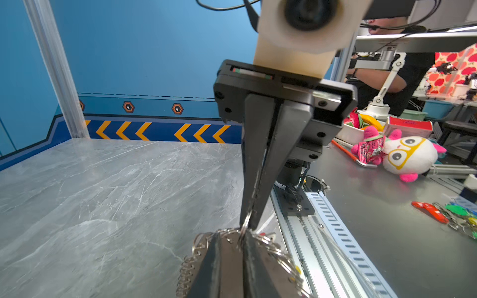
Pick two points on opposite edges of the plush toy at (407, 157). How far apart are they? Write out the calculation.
True span ≈ 12.3 cm
Endpoints: (396, 173), (422, 137)
Apparent span = sqrt((422 - 396)^2 + (173 - 137)^2) = 44 px
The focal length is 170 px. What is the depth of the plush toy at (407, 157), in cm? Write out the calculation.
Depth = focal length * true span / apparent span = 170 * 12.3 / 44 = 47.5 cm
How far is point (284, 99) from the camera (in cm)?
11.3
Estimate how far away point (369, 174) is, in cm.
50.6
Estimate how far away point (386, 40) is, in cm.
63.3
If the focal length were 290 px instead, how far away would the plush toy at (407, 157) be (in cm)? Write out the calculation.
Depth = focal length * true span / apparent span = 290 * 12.3 / 44 = 81.1 cm
